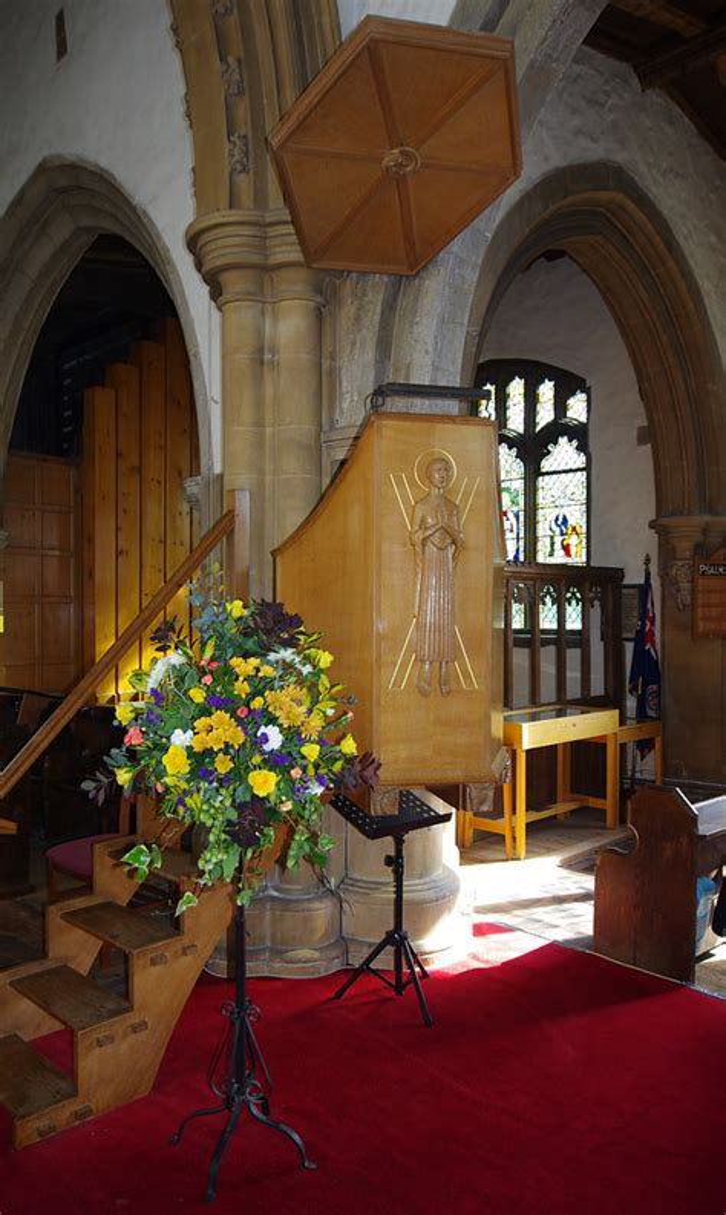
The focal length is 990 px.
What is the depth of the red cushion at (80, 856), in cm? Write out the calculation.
Opposite edges: (49, 872), (108, 837)
Real size ≈ 27.2 cm
Apparent size = √((108 − 49)² + (872 − 837)²) = 69 px
Distance from the camera = focal length × real size / apparent size = 990 × 27.2 / 69 = 390.3 cm
